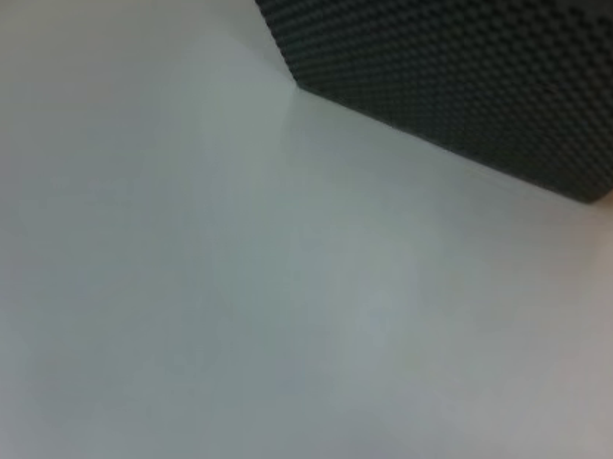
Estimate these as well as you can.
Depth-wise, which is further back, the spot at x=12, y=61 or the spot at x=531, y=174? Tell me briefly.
My answer is the spot at x=12, y=61.
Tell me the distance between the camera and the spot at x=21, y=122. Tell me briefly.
21.1 centimetres or so.
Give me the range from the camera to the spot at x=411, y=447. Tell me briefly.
About 18.9 centimetres from the camera.
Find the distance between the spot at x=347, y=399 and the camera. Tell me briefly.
I'd say 19.2 centimetres.
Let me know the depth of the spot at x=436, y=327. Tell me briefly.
19.2 centimetres.
